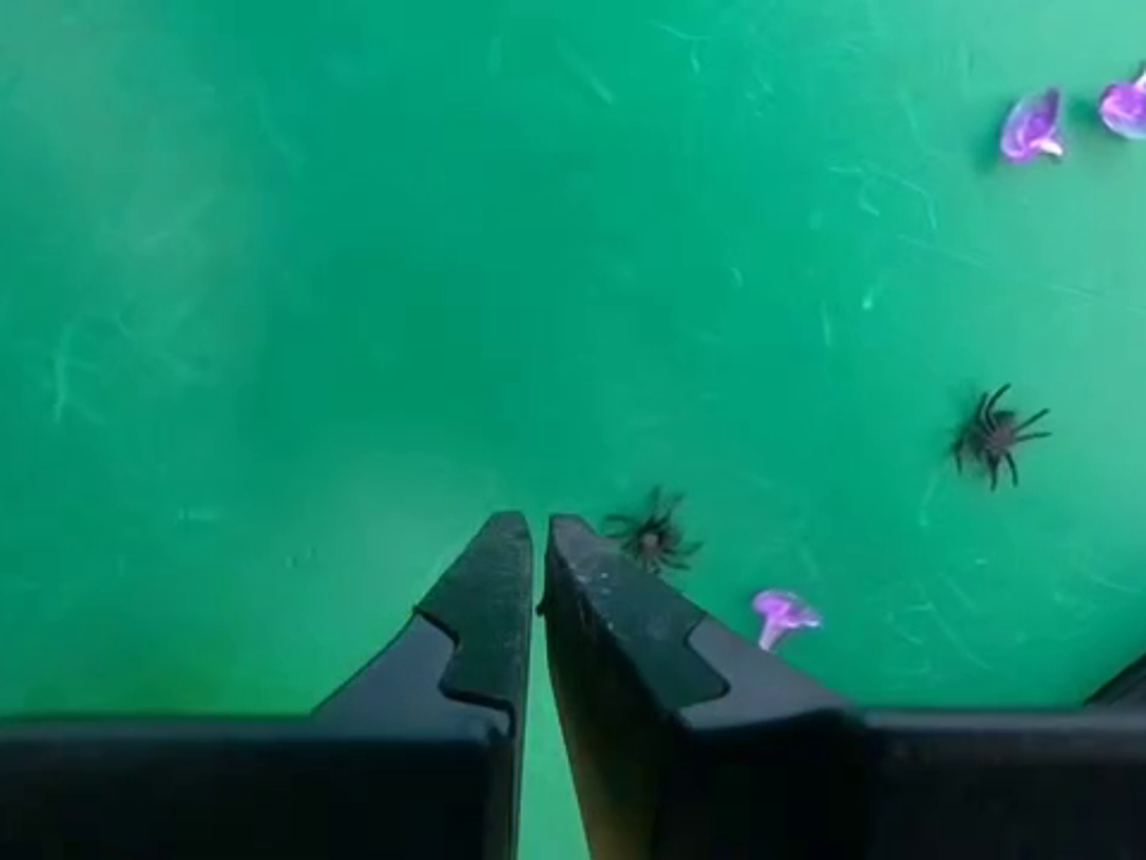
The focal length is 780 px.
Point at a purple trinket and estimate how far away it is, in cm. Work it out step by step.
Location: (1032, 130)
Edges: (1030, 97), (1033, 159)
Apparent size = √((1033 − 1030)² + (159 − 97)²) = 62 px
Real size ≈ 1.9 cm
Distance = focal length × real size / apparent size = 780 × 1.9 / 62 = 23.9 cm
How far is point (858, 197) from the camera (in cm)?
24.3
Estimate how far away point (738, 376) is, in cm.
24.8
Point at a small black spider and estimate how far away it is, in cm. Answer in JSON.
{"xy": [994, 428], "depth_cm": 26.0}
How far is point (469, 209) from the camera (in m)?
0.23
